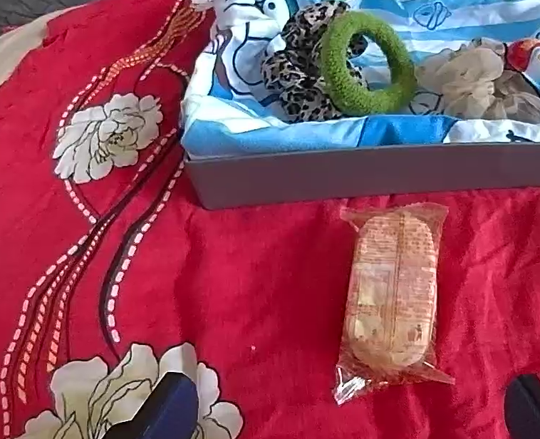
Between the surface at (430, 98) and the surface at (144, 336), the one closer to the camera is the surface at (144, 336).
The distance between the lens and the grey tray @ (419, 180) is 240 mm.
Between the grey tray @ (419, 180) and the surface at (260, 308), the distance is 115 mm.
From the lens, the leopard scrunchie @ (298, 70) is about 300 mm away.
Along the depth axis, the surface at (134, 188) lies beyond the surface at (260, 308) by 58 mm.
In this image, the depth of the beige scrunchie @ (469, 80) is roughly 243 mm.
